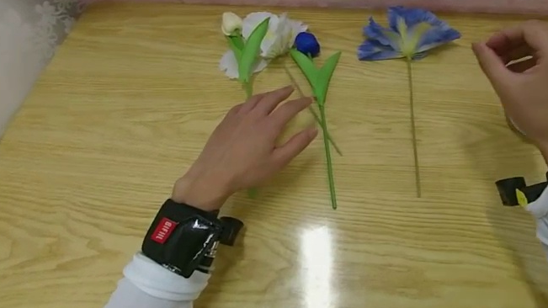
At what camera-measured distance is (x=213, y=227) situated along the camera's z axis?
37.0cm

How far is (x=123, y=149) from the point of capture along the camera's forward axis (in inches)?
21.59

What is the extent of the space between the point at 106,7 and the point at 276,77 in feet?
1.094

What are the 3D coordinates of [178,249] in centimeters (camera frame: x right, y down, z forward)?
(-7.7, 8.6, 37.0)

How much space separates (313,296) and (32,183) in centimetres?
36.3

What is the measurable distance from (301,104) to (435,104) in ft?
0.655

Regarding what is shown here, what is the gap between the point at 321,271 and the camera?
1.435 ft

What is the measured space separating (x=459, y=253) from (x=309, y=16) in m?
0.431

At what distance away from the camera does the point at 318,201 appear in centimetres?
47.5

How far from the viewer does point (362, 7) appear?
60.2 centimetres

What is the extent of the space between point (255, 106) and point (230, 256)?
180 millimetres

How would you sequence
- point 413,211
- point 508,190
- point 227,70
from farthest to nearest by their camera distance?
point 227,70 → point 413,211 → point 508,190

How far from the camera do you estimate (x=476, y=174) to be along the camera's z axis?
18.05 inches

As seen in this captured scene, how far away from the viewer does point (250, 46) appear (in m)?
0.554

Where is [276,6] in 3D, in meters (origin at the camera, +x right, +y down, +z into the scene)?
(0.002, -0.262, 0.629)

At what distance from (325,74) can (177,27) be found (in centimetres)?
26.5

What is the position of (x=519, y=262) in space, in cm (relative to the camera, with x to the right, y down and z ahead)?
(25.5, 12.5, 41.3)

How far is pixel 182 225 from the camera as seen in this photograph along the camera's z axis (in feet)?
1.219

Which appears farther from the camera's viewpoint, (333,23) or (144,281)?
(333,23)

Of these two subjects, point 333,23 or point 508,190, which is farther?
point 333,23

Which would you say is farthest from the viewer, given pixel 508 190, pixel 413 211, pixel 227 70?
pixel 227 70

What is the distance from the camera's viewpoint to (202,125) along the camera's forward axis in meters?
0.546
